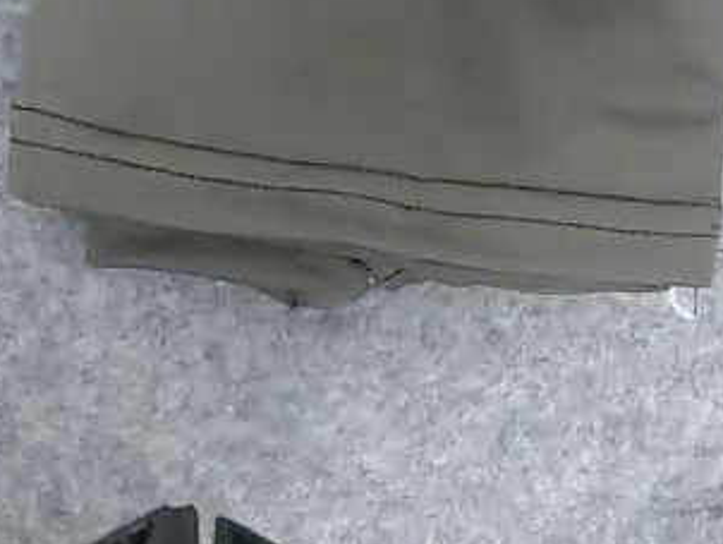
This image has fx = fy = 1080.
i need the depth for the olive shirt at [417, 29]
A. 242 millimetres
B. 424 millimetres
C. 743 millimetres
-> A. 242 millimetres
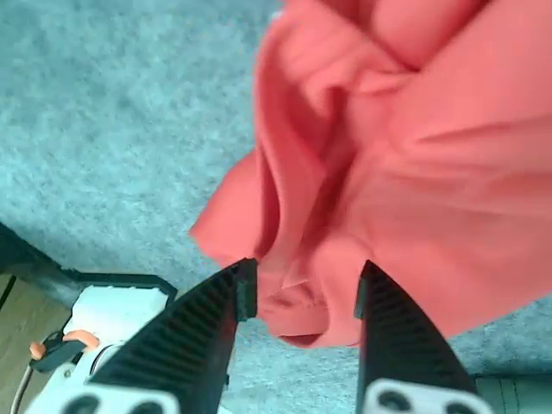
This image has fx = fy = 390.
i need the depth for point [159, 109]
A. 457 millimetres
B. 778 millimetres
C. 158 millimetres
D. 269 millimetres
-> C. 158 millimetres
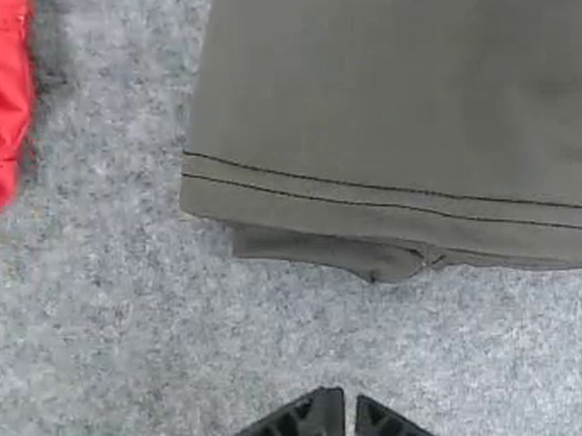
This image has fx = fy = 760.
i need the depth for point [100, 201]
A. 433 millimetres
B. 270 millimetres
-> B. 270 millimetres
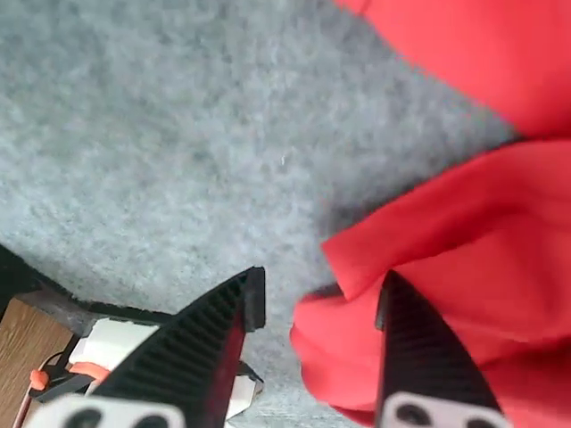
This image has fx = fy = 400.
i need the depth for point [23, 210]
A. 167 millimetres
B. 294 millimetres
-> A. 167 millimetres
